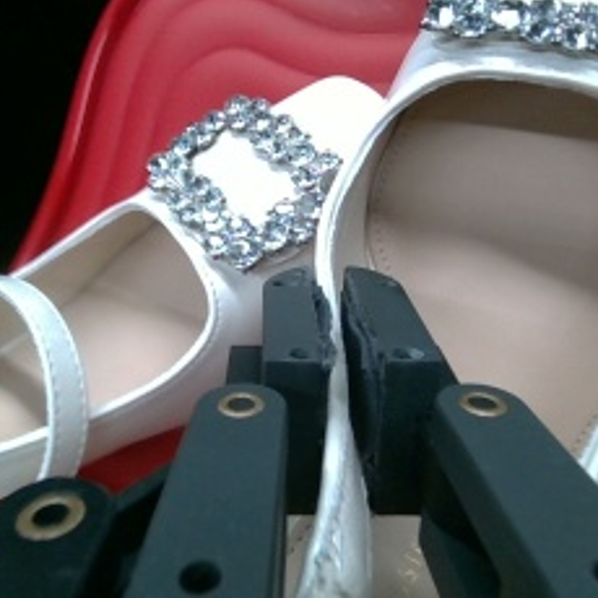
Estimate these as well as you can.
Between the shoe at (105, 331) and the rhinestone buckle at (240, 240), the greater distance from the camera belongs to the shoe.
The rhinestone buckle at (240, 240) has a width of 0.041 metres.
The straight-line distance between the rhinestone buckle at (240, 240) and the shoe at (105, 331) is 0.073 metres.
